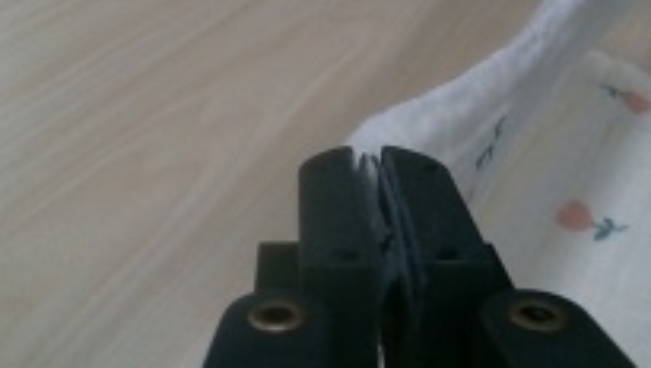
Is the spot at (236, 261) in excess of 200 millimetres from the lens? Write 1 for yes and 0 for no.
1
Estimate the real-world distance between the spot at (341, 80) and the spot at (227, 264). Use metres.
0.116 metres
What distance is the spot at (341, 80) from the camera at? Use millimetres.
317 millimetres
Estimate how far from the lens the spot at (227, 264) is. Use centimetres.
23.9 centimetres
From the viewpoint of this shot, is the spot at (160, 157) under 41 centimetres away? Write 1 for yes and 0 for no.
1
